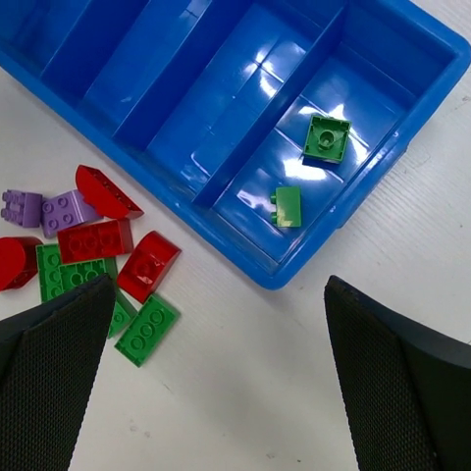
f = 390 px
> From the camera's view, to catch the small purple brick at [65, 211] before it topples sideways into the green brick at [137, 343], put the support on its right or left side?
right
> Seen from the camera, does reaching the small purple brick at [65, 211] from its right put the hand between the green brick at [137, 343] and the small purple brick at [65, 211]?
yes
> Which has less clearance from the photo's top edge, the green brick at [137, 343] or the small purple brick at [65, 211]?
the small purple brick
